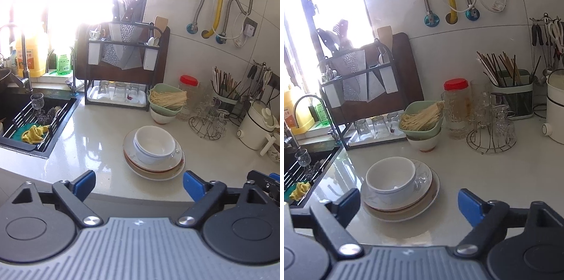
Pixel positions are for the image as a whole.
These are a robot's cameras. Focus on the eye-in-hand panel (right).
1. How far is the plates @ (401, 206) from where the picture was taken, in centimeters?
Close to 39.7 centimeters.
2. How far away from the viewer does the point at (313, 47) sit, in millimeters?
Estimated at 820 millimeters.
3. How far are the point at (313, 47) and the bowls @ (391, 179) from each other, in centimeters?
Roughly 81.1 centimeters.
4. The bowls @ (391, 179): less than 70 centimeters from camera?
Yes.
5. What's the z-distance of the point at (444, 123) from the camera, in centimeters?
76.1 centimeters.
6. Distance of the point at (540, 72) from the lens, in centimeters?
It's about 67.4 centimeters away.
